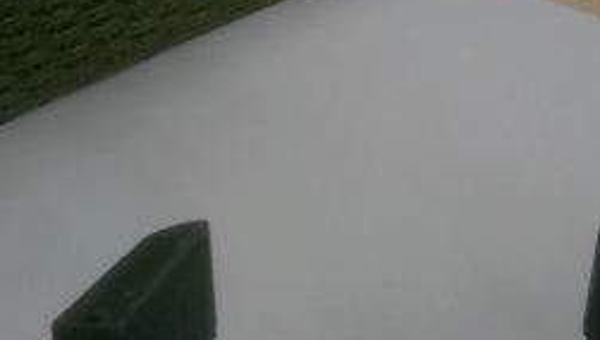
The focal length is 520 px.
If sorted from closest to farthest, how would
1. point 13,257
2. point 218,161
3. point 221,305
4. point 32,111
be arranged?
point 221,305 → point 13,257 → point 218,161 → point 32,111

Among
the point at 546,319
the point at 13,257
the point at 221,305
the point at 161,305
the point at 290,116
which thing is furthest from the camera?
the point at 290,116

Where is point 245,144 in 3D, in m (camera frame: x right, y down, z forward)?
(-0.032, -0.014, 0.317)

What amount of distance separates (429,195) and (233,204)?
0.104 metres

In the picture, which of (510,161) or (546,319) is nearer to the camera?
(546,319)

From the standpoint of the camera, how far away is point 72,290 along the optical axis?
24.9 centimetres

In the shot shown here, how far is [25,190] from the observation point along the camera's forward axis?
1.007ft

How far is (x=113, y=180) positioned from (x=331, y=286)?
14.7cm

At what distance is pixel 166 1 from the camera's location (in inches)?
15.65

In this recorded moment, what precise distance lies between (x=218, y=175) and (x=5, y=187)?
0.121 meters

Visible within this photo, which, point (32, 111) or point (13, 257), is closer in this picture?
point (13, 257)

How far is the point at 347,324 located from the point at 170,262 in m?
0.149

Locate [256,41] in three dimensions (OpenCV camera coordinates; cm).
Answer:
(-3.1, -9.7, 41.2)

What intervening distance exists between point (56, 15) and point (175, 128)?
0.347ft

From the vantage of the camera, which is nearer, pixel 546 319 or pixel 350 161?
pixel 546 319

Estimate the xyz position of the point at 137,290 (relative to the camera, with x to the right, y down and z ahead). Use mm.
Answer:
(-23, 17, 74)

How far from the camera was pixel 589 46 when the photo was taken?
36.3 cm

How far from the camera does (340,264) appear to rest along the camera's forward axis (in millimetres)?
242

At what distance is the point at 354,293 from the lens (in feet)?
0.750

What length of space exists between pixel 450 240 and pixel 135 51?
271mm

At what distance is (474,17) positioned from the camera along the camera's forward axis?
410mm

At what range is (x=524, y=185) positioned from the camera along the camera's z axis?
0.267 metres

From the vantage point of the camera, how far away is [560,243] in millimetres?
235
